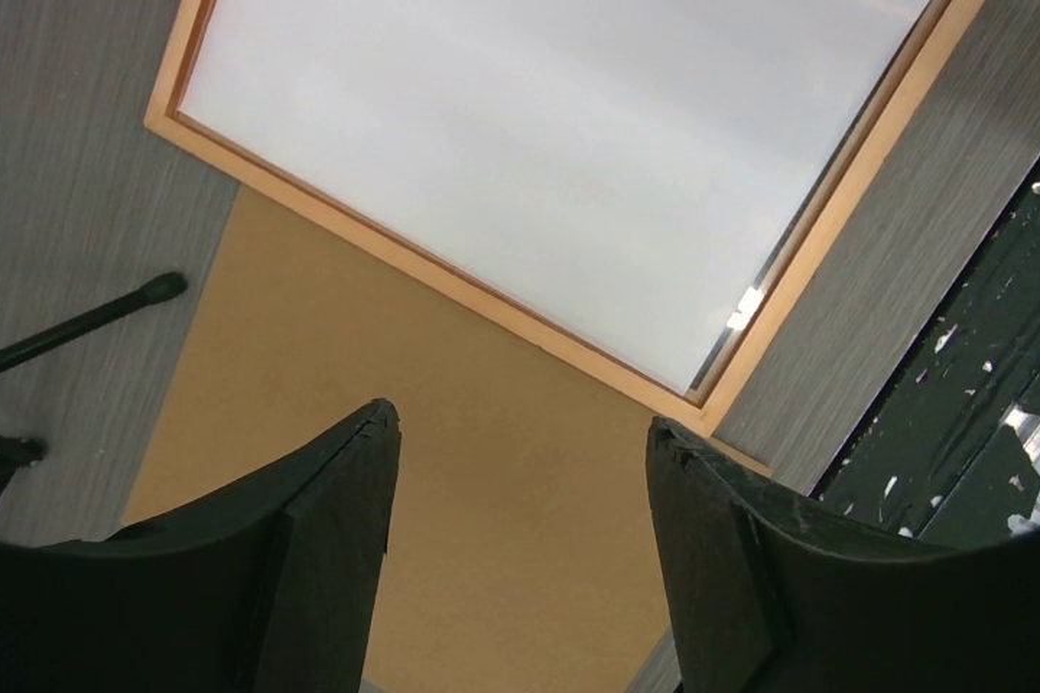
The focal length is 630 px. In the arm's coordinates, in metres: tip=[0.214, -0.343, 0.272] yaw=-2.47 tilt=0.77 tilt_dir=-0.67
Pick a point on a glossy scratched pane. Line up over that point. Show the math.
Glossy scratched pane: at (587, 143)
Spot straight below the gripper: (612, 325)
Offset right in the image: about -0.017 m
Offset up in the image: about 0.112 m
Image right, in the arm's axes = (cos(yaw), sin(yaw)) = (cos(-2.47), sin(-2.47)) = (-0.783, -0.622)
Image up, in the arm's axes = (-sin(yaw), cos(yaw)) = (0.622, -0.783)
Move = offset right * image right + offset up * image up = -0.017 * (-0.783, -0.622) + 0.112 * (0.622, -0.783) = (0.083, -0.077) m
Target = tip + move = (0.214, -0.343) + (0.083, -0.077) = (0.297, -0.420) m
Distance to move = sqrt(0.083^2 + (-0.077)^2) = 0.113 m
Lined up already (within 0.02 m)? 0.113 >= 0.02, so no
